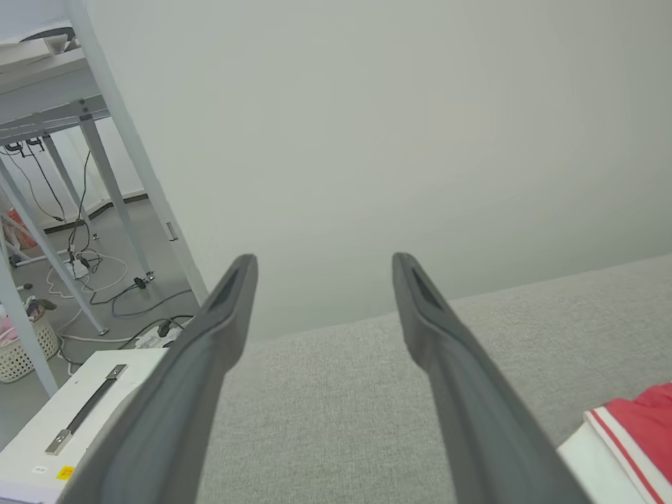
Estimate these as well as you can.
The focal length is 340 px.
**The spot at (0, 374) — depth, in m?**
0.986

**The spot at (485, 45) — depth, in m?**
0.451

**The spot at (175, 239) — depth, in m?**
0.578

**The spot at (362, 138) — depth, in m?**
0.506

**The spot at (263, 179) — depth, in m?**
0.531

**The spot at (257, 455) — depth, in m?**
0.274

